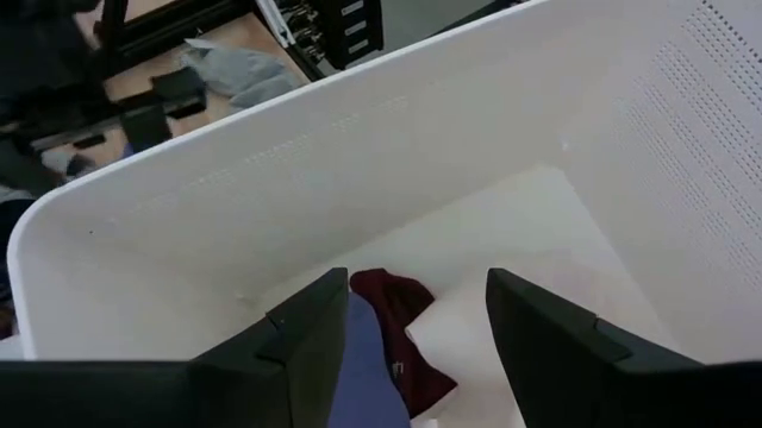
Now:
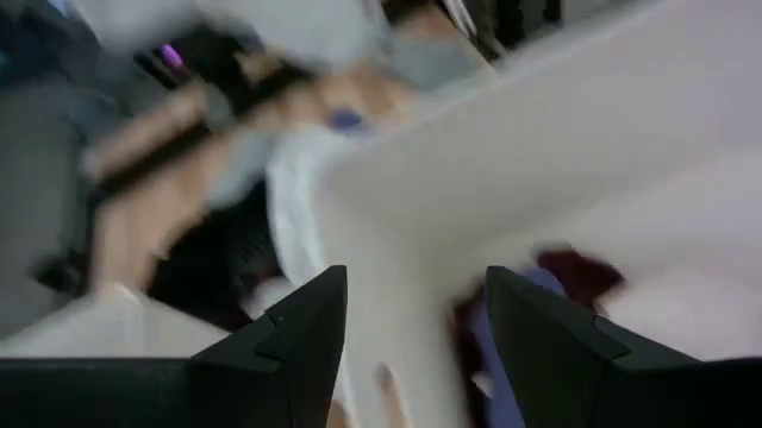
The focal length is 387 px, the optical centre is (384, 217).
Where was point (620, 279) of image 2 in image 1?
[432, 299]
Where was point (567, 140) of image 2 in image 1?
[364, 169]
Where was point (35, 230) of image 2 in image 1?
out of view
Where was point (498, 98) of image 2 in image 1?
[276, 127]
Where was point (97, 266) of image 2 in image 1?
out of view
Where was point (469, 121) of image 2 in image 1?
[248, 151]
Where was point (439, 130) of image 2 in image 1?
[212, 160]
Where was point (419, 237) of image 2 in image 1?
[221, 271]
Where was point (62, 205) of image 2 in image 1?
out of view
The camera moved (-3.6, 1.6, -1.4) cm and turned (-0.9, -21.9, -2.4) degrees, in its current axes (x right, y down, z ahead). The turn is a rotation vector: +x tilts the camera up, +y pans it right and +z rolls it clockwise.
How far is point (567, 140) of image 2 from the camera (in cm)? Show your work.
In image 1: (364, 169)
Lens distortion: small
Corrected for the turn = (364, 169) rotated by (0.9, 21.9, 2.4) degrees = (519, 162)
Shift in x = 519 - 567 = -48 px
Pixels from centre = 519 - 384 = 135 px
Depth = (focal length × move right - pixels from centre × move ahead) / shift = (387 × (-3.6) - 135 × (-1.4)) / (-48) = (-1393.2 - (-189)) / (-48) = -1204.2 / (-48) = 25.1 cm
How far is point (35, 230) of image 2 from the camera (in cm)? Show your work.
In image 1: out of view, so can't triangulate
Depth by eye ≈ 236.5 cm
